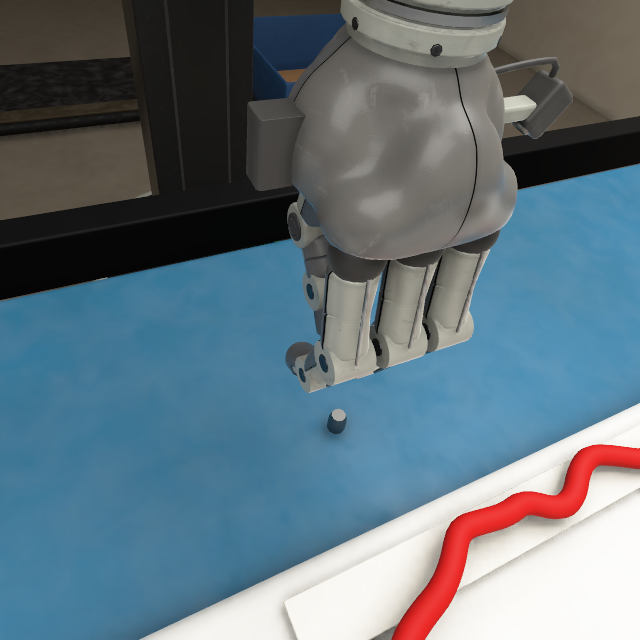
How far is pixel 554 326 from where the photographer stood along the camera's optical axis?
21.53 inches

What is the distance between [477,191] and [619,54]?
10.072 feet

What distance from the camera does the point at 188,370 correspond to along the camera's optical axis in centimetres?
45.6

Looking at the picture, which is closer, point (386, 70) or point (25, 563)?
point (386, 70)

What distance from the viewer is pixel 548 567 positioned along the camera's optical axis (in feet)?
1.140

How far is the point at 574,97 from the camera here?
2828mm

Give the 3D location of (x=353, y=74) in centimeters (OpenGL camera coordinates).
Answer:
(1.2, 8.7, -18.0)

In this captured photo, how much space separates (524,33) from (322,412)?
3.367 m

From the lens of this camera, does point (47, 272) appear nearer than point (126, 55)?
Yes

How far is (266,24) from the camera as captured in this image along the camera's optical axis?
240.2 centimetres

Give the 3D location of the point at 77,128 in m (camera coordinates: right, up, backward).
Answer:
(-0.977, 0.771, -2.042)

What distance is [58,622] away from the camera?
320 mm

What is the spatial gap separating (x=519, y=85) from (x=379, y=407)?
2.974 meters

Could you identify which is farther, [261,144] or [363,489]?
[363,489]

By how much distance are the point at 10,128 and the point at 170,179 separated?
1.216m

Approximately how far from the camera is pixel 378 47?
0.575 feet

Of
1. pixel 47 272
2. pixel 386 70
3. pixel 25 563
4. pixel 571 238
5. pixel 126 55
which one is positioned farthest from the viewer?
pixel 126 55

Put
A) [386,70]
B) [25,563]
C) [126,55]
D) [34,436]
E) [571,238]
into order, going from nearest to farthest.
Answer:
[386,70] → [25,563] → [34,436] → [571,238] → [126,55]

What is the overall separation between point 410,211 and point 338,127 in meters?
0.040

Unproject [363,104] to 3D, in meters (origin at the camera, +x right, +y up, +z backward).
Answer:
(0.016, 0.077, -0.181)

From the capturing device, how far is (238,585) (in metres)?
0.345

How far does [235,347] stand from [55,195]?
1586mm

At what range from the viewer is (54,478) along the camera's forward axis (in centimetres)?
37.9
